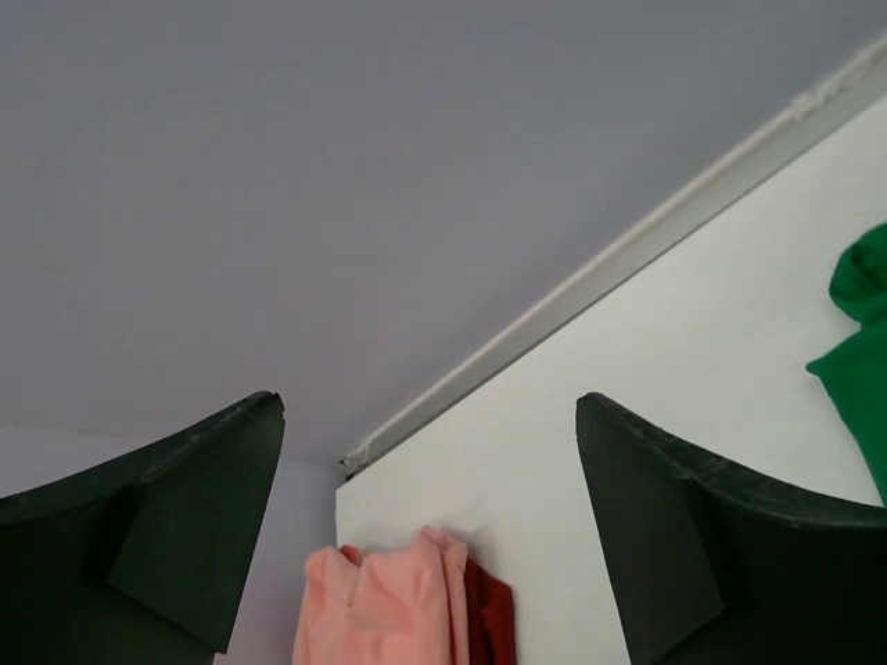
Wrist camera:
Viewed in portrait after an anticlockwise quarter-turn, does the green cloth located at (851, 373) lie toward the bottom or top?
Top.
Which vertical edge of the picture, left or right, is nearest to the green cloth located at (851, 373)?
Right.
